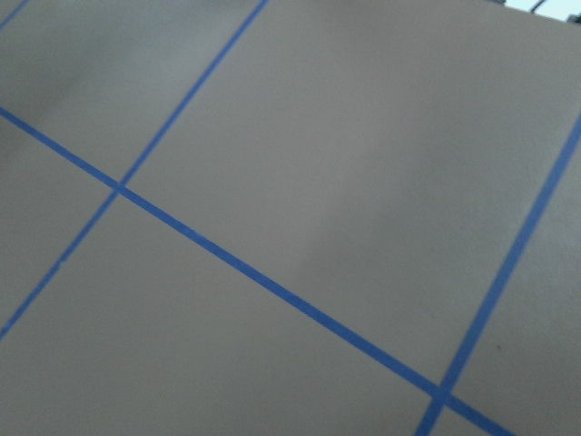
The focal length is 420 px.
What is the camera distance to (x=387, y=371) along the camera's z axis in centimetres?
34.9

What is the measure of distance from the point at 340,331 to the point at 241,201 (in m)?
0.169

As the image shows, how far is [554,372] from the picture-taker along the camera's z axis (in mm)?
323

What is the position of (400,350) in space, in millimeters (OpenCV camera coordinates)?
(92, 112, 353)

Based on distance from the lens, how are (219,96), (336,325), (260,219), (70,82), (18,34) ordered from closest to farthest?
(336,325), (260,219), (219,96), (70,82), (18,34)

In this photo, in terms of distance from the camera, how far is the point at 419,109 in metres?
0.441

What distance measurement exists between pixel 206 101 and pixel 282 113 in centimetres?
10.1

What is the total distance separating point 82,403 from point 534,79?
1.787 feet

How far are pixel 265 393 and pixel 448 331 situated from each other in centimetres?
16.4

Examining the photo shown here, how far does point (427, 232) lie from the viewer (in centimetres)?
38.8

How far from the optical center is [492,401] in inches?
12.76

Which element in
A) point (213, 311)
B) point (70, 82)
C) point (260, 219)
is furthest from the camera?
point (70, 82)

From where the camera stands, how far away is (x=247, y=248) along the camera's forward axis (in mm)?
420

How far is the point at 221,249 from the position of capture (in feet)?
1.398

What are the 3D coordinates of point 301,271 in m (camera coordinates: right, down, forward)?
(0.010, 0.052, 0.399)

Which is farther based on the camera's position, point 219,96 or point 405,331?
point 219,96

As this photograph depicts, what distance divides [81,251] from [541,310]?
45.3 centimetres

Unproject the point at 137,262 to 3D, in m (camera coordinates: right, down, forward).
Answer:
(-0.162, 0.049, 0.441)

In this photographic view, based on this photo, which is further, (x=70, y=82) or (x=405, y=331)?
(x=70, y=82)

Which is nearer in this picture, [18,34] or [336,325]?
[336,325]

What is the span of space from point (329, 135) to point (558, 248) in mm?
239

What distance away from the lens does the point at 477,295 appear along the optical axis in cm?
35.7

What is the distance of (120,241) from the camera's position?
0.456 m
